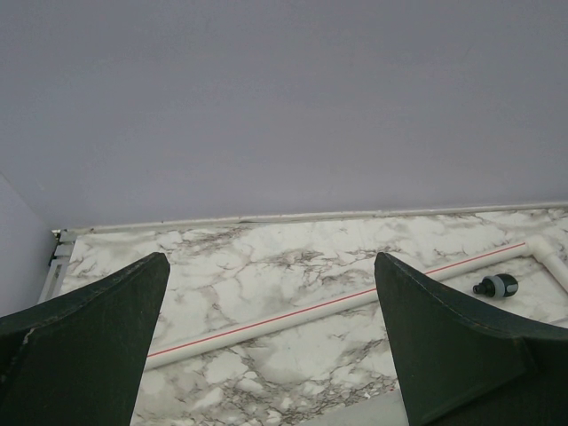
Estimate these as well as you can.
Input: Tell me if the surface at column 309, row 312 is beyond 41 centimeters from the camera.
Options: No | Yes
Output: Yes
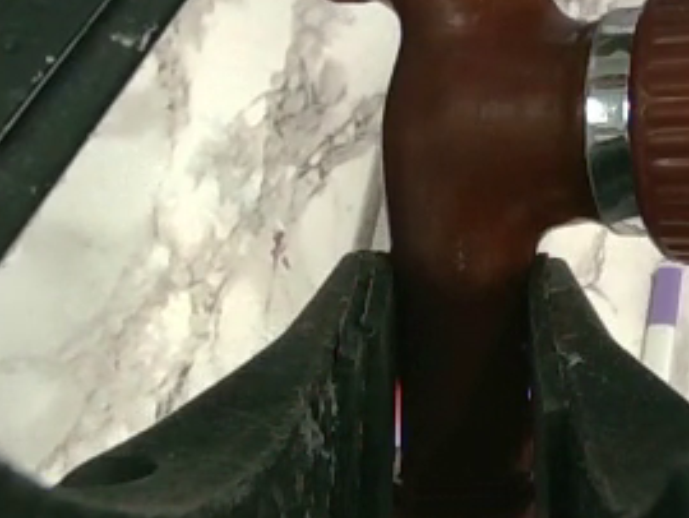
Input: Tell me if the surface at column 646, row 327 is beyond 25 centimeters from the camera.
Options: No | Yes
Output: Yes
